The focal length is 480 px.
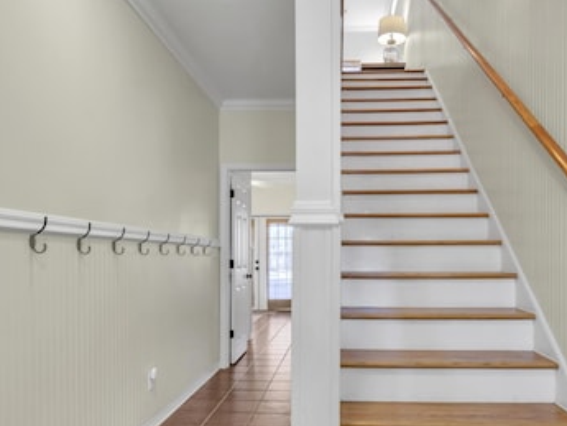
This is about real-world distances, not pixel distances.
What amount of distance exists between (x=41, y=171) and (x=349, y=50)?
6744mm

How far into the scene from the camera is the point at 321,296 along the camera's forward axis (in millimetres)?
1396

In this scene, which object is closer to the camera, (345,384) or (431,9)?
(345,384)

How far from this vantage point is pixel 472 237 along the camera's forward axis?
2560mm

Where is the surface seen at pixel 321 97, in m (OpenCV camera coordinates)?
(0.12, -0.34, 1.50)

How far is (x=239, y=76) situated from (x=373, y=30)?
4.44 m

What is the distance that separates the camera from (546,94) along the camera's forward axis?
75.8 inches

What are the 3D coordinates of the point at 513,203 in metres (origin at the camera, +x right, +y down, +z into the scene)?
(1.11, -0.04, 2.24)

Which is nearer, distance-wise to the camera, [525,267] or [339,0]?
[339,0]

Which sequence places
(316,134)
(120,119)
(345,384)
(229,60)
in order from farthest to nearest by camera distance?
(229,60) → (120,119) → (345,384) → (316,134)

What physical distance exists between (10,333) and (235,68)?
9.52ft

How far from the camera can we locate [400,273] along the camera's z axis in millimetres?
2298

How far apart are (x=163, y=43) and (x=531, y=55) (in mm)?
2449

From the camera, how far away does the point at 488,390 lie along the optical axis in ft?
5.67

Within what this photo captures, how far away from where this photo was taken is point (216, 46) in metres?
3.82

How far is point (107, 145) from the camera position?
2.77 metres

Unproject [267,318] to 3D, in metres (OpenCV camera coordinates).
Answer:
(-0.27, 1.98, 8.91)

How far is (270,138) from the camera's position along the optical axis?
496 cm

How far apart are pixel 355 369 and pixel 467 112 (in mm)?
2015

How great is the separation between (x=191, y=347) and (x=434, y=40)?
335cm

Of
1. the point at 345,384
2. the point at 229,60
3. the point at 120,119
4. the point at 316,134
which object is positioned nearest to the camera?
the point at 316,134

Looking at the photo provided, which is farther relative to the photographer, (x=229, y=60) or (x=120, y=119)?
(x=229, y=60)

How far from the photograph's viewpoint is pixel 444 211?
278cm
